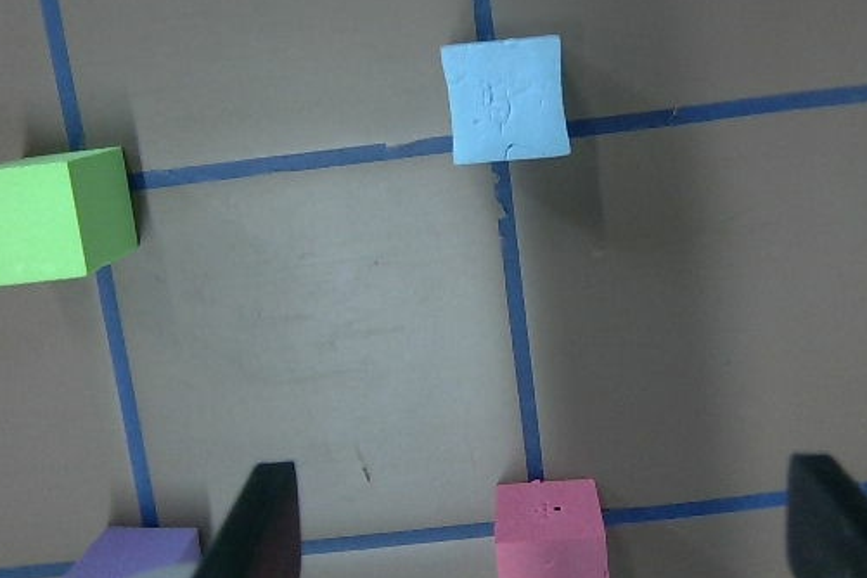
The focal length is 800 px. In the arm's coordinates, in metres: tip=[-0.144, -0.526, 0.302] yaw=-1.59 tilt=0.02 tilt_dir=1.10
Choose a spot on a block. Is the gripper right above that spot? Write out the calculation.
Block: pixel (45, 218)
Going straight down, the gripper lands at: (510, 230)
Gap right in the picture ≈ -0.236 m
Gap up in the picture ≈ 0.020 m
Picture right, in the arm's axes = (cos(yaw), sin(yaw)) = (cos(-1.59), sin(-1.59)) = (-0.019, -1.000)
Picture up, in the arm's axes = (-sin(yaw), cos(yaw)) = (1.000, -0.019)
Move = gap right × picture right + gap up × picture up = -0.236 × (-0.019, -1.000) + 0.020 × (1.000, -0.019) = (0.024, 0.236) m
Target = tip + move = (-0.144, -0.526) + (0.024, 0.236) = (-0.120, -0.290) m
Length of the move = √(0.024² + 0.236²) = 0.237 m
Lined up (within 0.02 m)? 0.237 ≥ 0.02, so no
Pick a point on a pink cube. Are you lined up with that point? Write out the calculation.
Pink cube: pixel (549, 528)
Going straight down, the gripper lands at: (510, 230)
Gap right in the picture ≈ 0.017 m
Gap up in the picture ≈ -0.160 m
Picture right, in the arm's axes = (cos(yaw), sin(yaw)) = (cos(-1.59), sin(-1.59)) = (-0.019, -1.000)
Picture up, in the arm's axes = (-sin(yaw), cos(yaw)) = (1.000, -0.019)
Move = gap right × picture right + gap up × picture up = 0.017 × (-0.019, -1.000) + (-0.160) × (1.000, -0.019) = (-0.160, -0.014) m
Target = tip + move = (-0.144, -0.526) + (-0.160, -0.014) = (-0.304, -0.540) m
Length of the move = √((-0.160)² + (-0.014)²) = 0.161 m
Lined up (within 0.02 m)? 0.161 ≥ 0.02, so no
